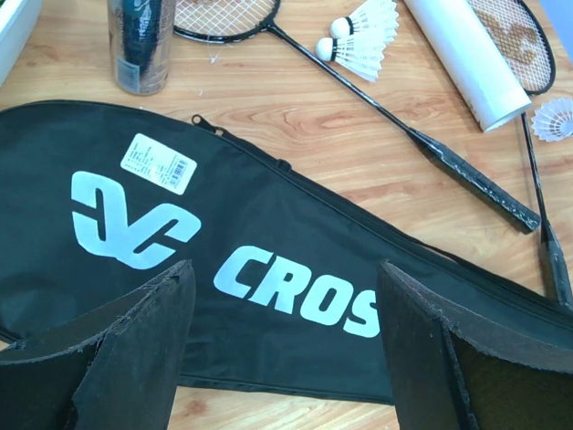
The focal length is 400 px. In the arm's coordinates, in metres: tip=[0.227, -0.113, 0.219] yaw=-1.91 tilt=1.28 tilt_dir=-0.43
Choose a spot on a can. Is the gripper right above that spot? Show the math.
Can: at (137, 29)
Going straight down, the gripper lands at: (206, 328)
Offset right in the picture ~ -0.087 m
Offset up in the picture ~ 0.220 m
Picture right, in the arm's axes = (cos(yaw), sin(yaw)) = (cos(-1.91), sin(-1.91)) = (-0.333, -0.943)
Picture up, in the arm's axes = (-sin(yaw), cos(yaw)) = (0.943, -0.333)
Move = offset right * picture right + offset up * picture up = -0.087 * (-0.333, -0.943) + 0.220 * (0.943, -0.333) = (0.236, 0.009) m
New position = tip + move = (0.227, -0.113) + (0.236, 0.009) = (0.463, -0.104) m
Length of the move = sqrt(0.236**2 + 0.009**2) = 0.236 m
Lined up (within 0.02 m)? 0.236 >= 0.02, so no
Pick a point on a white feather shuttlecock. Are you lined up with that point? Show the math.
White feather shuttlecock: at (354, 50)
Going straight down, the gripper lands at: (206, 328)
Offset right in the picture ~ 0.139 m
Offset up in the picture ~ 0.319 m
Picture right, in the arm's axes = (cos(yaw), sin(yaw)) = (cos(-1.91), sin(-1.91)) = (-0.333, -0.943)
Picture up, in the arm's axes = (-sin(yaw), cos(yaw)) = (0.943, -0.333)
Move = offset right * picture right + offset up * picture up = 0.139 * (-0.333, -0.943) + 0.319 * (0.943, -0.333) = (0.255, -0.237) m
New position = tip + move = (0.227, -0.113) + (0.255, -0.237) = (0.482, -0.350) m
Length of the move = sqrt(0.255**2 + (-0.237)**2) = 0.348 m
Lined up (within 0.02 m)? 0.348 >= 0.02, so no
